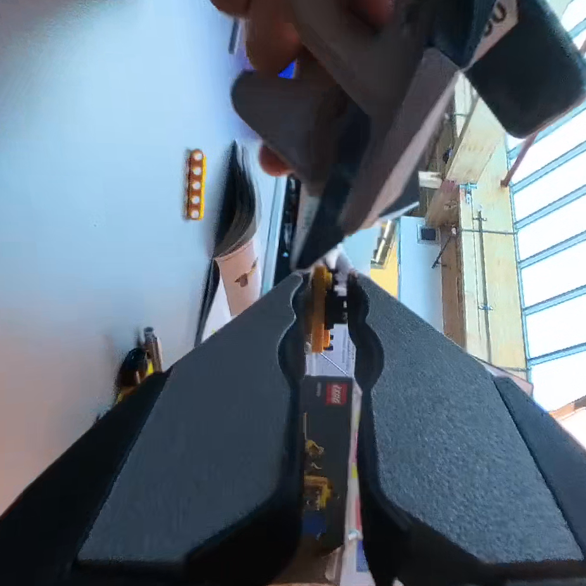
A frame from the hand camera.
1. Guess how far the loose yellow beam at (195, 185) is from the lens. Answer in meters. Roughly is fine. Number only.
0.30
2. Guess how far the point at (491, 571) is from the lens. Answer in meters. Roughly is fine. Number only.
0.06
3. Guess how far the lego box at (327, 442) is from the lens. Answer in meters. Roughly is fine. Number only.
0.44
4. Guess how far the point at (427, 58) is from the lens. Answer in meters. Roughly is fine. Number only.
0.16
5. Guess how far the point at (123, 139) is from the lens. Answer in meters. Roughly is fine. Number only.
0.20
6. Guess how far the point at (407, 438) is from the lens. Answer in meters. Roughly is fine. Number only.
0.08
